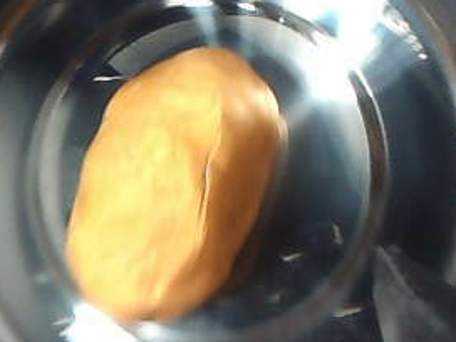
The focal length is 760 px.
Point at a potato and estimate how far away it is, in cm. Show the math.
Pixel: (183, 151)
Edges: (127, 320), (217, 49)
Size in pixels = sqrt((217 - 127)**2 + (320 - 49)**2) = 286 px
True size ~ 8.6 cm
Depth = focal length * true size / size in pixels = 760 * 8.6 / 286 = 22.9 cm
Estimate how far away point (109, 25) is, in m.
0.299
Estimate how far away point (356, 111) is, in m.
0.274
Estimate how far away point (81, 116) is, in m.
0.299
